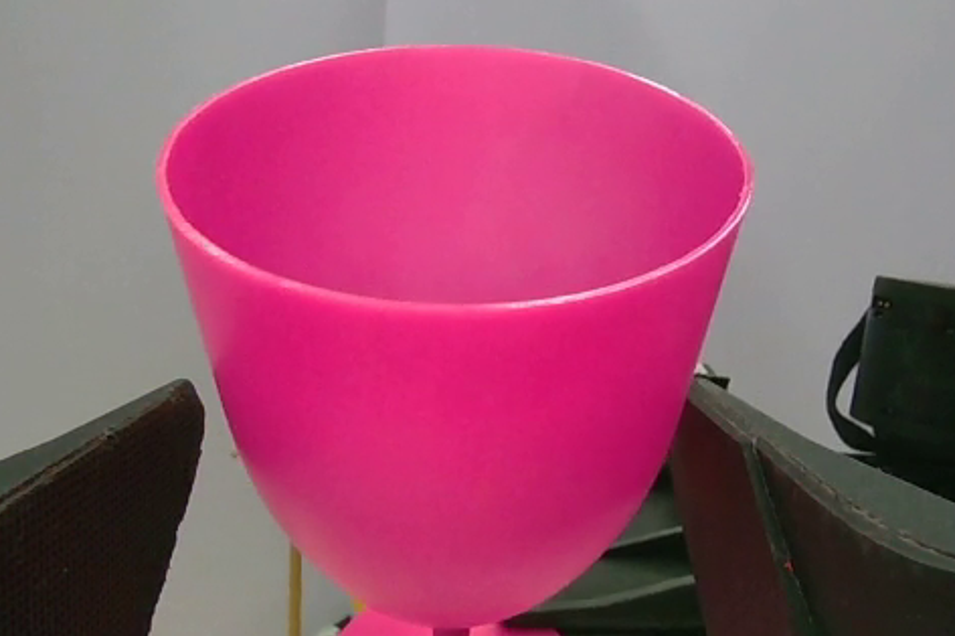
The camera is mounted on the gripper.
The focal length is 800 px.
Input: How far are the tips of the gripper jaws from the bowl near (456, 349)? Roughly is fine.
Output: I'd put it at 6 centimetres.
